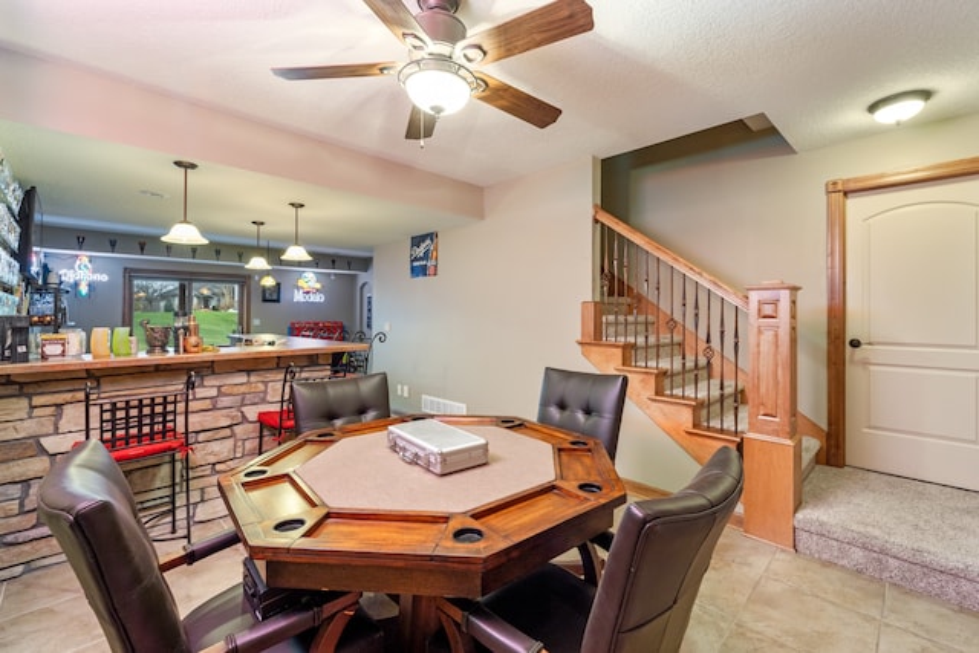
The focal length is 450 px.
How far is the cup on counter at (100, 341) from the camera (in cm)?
269.3
